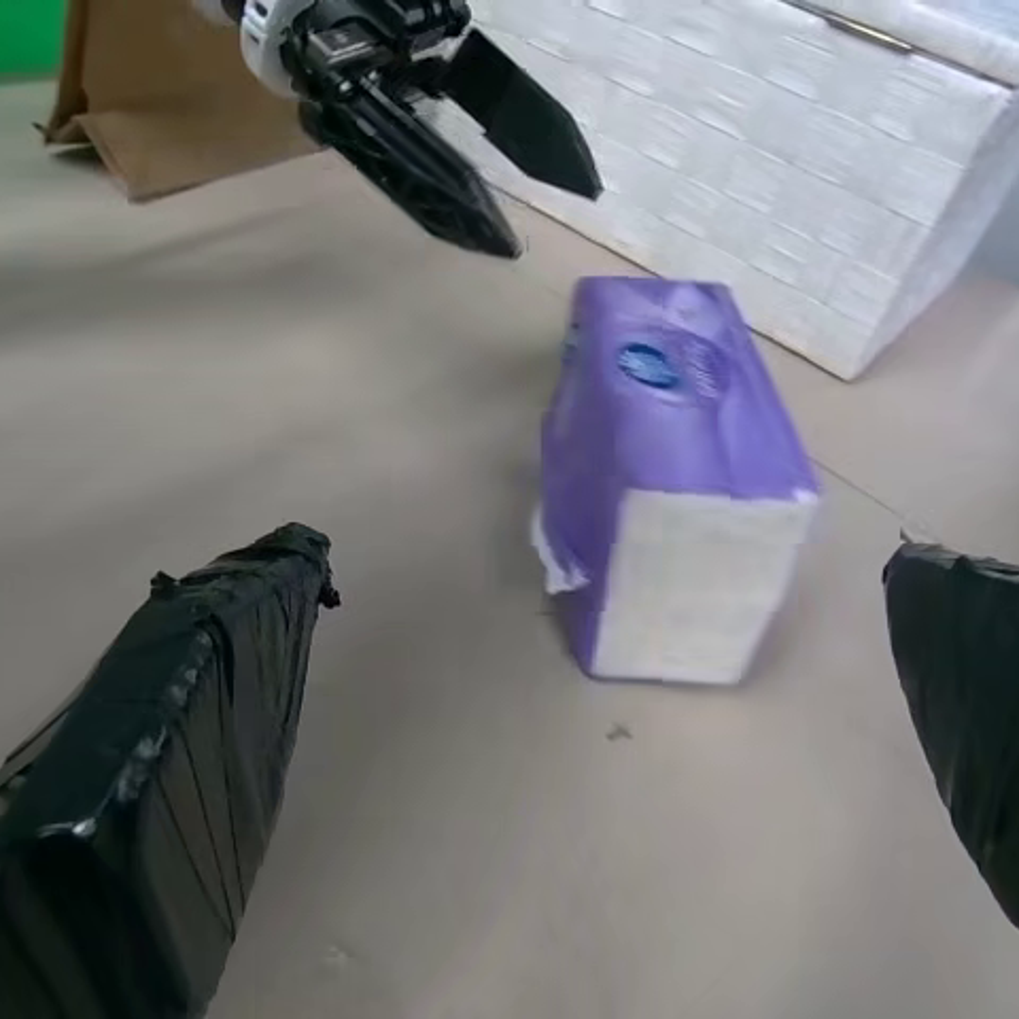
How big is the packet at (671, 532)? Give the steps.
Actual size ≈ 14.4 cm
Edge pixels: (656, 680), (699, 283)
Size in the image = √((699 − 656)² + (680 − 283)²) = 399 px
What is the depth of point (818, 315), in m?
0.47
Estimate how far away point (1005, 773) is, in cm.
7.6
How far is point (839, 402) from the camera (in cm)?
45.5
